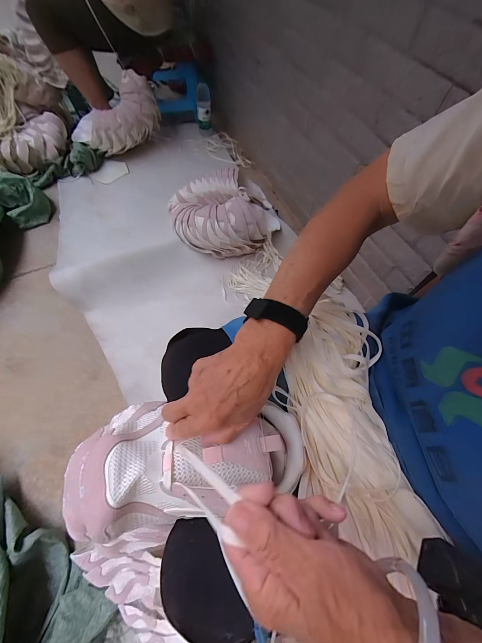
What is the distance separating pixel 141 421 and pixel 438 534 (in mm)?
326

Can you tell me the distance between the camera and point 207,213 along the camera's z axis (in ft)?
2.806

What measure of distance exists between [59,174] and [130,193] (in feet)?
1.032

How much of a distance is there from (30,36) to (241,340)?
1723 millimetres

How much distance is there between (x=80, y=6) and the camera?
3.427 feet

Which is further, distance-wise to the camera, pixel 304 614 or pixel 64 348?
pixel 64 348

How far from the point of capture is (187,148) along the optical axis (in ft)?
4.361

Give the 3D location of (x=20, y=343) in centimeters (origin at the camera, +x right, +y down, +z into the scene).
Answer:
(-69.9, 6.9, 84.5)

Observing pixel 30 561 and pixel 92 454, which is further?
pixel 30 561

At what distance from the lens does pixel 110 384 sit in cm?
77.7

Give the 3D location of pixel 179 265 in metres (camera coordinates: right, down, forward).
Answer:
(-0.217, -0.198, 0.939)

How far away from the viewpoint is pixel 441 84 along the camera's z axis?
45.6 cm

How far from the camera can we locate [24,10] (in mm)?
1023

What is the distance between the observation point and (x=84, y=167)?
121.6 cm

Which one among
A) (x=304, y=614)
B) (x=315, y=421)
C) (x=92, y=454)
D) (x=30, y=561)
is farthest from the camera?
(x=30, y=561)

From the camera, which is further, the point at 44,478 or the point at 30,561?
the point at 44,478

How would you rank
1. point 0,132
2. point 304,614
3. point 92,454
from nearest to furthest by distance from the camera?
point 304,614 < point 92,454 < point 0,132

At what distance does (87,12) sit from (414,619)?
1.807 meters

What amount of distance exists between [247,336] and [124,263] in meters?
0.814

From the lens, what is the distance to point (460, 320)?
21.9cm

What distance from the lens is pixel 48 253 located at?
105.0 cm

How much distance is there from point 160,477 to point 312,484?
168 millimetres

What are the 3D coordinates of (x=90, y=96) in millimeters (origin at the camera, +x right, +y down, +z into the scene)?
(-738, -1108, 1313)
